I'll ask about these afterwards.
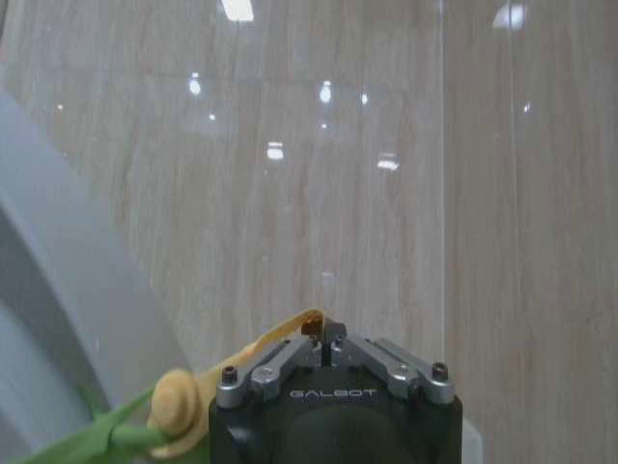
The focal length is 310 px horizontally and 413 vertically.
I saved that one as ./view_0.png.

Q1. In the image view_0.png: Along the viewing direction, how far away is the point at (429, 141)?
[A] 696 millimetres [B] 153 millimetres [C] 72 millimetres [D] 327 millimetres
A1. A

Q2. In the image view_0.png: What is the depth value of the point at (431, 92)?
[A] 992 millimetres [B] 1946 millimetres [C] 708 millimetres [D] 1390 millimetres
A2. C

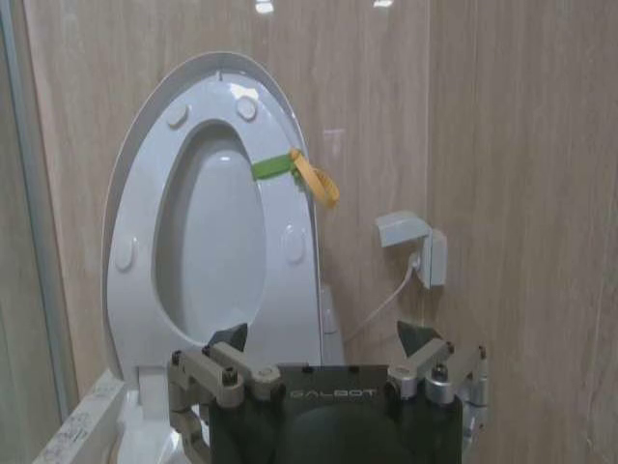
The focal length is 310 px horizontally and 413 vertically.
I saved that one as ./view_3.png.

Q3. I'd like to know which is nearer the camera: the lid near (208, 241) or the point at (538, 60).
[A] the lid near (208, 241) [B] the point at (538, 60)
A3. B

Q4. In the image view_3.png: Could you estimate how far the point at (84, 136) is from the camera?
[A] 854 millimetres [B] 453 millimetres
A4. A

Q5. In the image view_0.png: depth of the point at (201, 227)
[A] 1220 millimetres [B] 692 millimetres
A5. B

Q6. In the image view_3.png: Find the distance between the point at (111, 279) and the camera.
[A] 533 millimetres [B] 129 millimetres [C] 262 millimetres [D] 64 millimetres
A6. A

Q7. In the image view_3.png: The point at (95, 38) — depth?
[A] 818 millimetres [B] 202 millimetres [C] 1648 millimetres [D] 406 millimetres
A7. A

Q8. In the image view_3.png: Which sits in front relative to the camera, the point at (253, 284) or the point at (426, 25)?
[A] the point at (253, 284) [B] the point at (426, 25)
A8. A

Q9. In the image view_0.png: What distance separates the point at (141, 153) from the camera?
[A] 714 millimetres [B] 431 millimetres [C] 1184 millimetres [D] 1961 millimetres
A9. A

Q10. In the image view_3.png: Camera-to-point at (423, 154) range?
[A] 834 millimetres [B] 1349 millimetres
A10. A

